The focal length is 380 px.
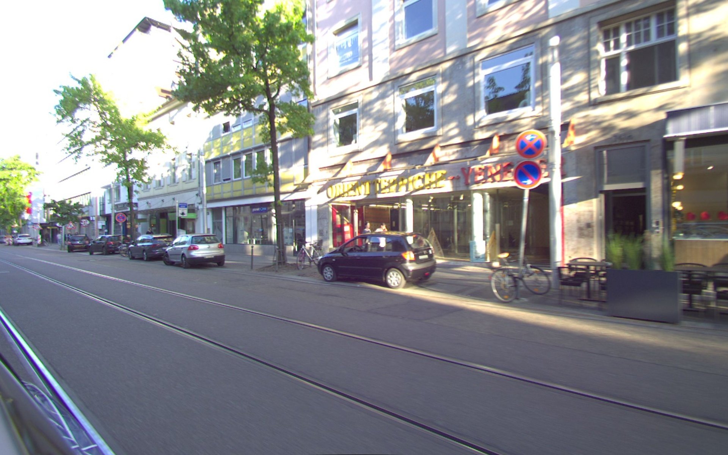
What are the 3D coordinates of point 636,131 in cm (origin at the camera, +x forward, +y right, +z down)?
(1045, 767, -255)

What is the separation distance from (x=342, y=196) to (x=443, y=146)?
557 centimetres

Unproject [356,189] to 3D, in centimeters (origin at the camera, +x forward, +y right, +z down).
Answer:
(1735, -6, -164)

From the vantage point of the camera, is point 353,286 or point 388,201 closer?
point 353,286

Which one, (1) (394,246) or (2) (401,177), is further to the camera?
(2) (401,177)

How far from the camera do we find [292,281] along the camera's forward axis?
39.3 ft

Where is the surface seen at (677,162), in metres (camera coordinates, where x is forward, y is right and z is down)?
(9.15, 7.73, -1.51)

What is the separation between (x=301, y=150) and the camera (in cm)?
2004

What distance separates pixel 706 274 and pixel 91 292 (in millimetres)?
13098

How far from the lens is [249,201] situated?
22931 mm

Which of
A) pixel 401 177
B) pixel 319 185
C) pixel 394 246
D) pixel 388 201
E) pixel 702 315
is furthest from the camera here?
pixel 319 185

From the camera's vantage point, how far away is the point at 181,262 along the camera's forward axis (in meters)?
16.6

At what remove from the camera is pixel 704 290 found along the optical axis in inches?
246

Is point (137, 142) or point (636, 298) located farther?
point (137, 142)

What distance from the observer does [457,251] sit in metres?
18.8

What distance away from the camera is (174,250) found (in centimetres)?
1730

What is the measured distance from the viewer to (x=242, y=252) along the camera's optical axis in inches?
947

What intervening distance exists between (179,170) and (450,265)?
80.6ft

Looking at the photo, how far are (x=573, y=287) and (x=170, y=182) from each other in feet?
102

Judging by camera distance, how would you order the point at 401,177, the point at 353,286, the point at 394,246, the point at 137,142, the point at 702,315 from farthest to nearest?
the point at 137,142
the point at 401,177
the point at 394,246
the point at 353,286
the point at 702,315

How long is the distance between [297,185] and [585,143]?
38.7 ft

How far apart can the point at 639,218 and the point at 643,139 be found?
11176 millimetres

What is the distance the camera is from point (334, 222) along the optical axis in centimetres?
1916
